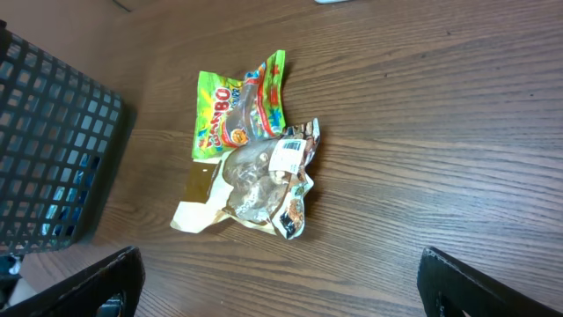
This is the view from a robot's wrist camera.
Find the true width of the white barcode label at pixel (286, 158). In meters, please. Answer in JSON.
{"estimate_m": 0.040}
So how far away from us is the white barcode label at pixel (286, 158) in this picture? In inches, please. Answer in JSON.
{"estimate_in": 14.0}
